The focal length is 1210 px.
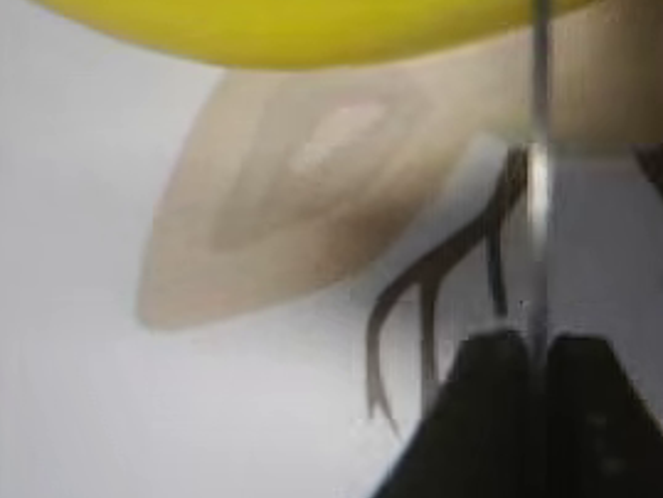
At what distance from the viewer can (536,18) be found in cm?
15.1

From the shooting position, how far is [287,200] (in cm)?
18.6

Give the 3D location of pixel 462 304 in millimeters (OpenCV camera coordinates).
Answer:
(19, 8, 182)

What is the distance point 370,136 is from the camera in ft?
0.59

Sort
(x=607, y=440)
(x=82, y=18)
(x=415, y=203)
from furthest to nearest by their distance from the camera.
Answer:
(x=415, y=203), (x=82, y=18), (x=607, y=440)

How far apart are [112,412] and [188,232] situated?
30 millimetres

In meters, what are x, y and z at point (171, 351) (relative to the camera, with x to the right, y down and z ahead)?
(-0.024, 0.015, 0.193)

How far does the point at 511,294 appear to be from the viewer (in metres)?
0.18

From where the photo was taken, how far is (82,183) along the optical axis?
0.19 m

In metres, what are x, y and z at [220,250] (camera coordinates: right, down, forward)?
(-0.017, 0.000, 0.189)

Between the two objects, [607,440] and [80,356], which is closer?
[607,440]

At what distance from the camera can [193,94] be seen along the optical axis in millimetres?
186

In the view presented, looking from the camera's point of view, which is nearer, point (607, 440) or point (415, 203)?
point (607, 440)

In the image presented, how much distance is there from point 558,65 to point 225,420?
74 mm

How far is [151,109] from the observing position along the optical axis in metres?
0.19

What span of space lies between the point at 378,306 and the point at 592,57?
0.162ft

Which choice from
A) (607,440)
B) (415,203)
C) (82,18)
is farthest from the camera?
(415,203)

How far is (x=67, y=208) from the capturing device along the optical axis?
19.4cm

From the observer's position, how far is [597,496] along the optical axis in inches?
3.43

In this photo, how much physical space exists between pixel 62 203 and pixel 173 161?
0.060 ft

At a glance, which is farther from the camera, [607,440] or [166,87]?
[166,87]

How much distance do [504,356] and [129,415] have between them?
97 millimetres
